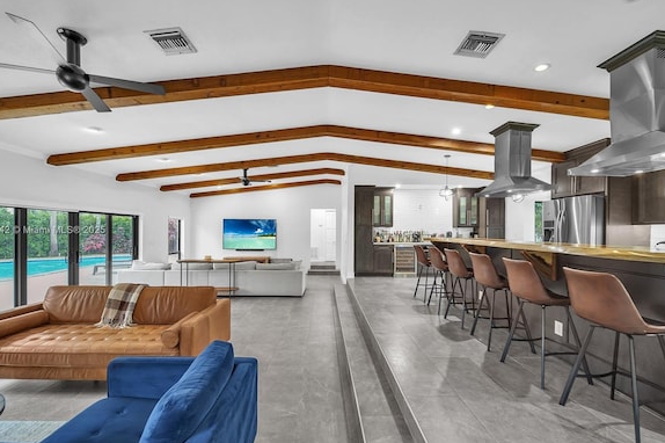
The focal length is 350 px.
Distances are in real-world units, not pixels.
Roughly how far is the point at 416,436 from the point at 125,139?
17.2 ft

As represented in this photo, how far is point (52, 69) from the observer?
294 centimetres

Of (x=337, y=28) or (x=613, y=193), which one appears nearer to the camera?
(x=337, y=28)

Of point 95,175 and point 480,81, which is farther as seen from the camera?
point 95,175

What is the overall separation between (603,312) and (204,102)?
407cm

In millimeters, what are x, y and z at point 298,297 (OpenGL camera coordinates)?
(-697, -1545, -7164)

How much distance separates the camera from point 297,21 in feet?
8.71

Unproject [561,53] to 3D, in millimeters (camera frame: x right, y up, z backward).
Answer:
(1901, 1389, -3015)

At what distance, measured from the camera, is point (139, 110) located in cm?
409

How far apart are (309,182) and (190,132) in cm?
612

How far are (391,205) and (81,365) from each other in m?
7.16

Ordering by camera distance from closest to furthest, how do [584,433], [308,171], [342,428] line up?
[584,433] → [342,428] → [308,171]

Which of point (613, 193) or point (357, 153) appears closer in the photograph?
point (613, 193)

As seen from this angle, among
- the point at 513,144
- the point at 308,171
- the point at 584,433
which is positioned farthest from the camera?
the point at 308,171

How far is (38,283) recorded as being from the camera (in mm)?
5343

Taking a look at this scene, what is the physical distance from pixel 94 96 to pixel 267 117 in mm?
2434

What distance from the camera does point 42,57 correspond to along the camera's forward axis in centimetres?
273

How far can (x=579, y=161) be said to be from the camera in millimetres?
5887

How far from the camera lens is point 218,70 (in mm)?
3306

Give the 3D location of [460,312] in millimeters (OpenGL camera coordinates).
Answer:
(1716, -1222, -4754)

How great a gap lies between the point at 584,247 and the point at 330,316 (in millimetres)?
3815

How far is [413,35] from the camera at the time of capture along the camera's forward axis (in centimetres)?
282

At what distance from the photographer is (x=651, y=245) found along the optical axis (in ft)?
17.5
